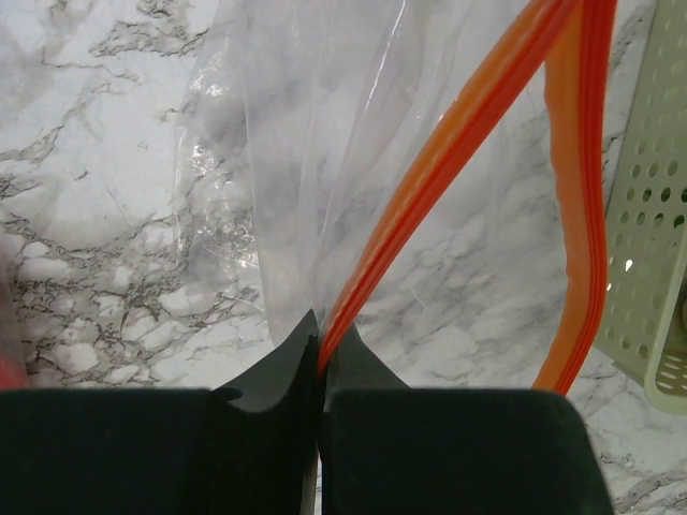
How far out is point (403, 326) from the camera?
30.4 centimetres

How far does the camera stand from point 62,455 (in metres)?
0.030

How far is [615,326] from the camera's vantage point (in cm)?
26.2

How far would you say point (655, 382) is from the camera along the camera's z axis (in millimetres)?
225

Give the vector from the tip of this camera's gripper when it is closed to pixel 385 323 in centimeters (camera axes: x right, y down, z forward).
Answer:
(3.5, 2.5, 15.4)

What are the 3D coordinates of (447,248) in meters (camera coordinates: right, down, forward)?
(0.070, -0.010, 0.295)

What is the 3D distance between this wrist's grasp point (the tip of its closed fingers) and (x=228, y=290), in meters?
0.166

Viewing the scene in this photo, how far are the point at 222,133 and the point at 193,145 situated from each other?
0.021 metres

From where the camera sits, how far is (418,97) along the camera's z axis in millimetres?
271

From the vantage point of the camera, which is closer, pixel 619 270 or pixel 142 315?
pixel 619 270

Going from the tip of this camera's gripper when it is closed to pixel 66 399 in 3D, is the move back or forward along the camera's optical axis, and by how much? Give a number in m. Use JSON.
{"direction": "back", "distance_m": 0.116}

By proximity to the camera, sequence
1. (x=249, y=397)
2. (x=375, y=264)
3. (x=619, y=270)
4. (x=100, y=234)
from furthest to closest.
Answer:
(x=100, y=234)
(x=619, y=270)
(x=375, y=264)
(x=249, y=397)

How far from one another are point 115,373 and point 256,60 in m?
0.241

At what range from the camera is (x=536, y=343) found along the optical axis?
0.308 m

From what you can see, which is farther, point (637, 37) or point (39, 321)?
point (39, 321)

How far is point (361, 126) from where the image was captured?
0.278m

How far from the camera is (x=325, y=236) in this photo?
28.9 cm

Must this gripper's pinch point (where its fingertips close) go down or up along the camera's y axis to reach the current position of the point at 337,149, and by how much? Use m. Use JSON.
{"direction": "up", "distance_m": 0.094}

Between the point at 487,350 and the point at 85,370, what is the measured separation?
294 millimetres

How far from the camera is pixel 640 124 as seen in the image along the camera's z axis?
0.268 m

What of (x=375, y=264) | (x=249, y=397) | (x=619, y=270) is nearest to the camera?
(x=249, y=397)

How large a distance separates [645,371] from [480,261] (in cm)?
11.5

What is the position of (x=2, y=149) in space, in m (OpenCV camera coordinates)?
(-0.229, -0.075, 0.277)

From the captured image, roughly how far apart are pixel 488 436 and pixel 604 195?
1.042ft

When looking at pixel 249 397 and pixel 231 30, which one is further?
pixel 231 30

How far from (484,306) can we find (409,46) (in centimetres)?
18.4

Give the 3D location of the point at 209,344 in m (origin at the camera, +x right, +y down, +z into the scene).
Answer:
(-0.099, 0.059, 0.302)
